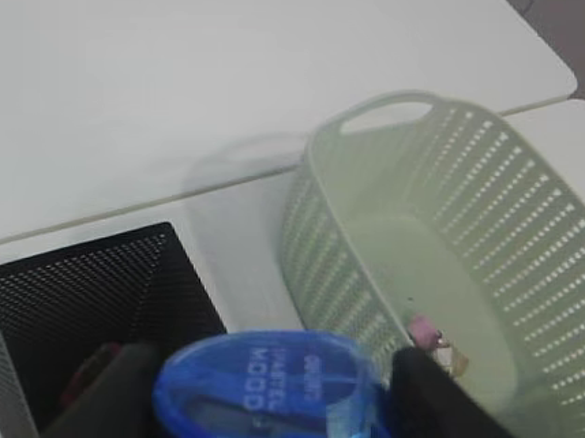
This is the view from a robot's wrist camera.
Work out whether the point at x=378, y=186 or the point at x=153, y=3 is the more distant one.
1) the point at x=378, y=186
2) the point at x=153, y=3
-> 2
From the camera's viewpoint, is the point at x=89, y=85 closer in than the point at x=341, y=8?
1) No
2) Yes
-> 2
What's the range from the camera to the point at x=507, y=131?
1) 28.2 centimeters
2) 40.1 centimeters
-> 2
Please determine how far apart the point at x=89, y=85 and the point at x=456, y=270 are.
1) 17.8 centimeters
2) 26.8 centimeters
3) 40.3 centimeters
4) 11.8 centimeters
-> 2
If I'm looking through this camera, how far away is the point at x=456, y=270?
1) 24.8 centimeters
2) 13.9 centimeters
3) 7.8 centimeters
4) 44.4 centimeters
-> 4
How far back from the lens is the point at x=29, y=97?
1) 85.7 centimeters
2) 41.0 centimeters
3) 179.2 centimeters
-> 2
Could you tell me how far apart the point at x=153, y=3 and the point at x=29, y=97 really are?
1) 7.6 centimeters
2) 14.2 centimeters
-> 2
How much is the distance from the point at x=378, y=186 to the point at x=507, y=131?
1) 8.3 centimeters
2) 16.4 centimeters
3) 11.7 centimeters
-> 1
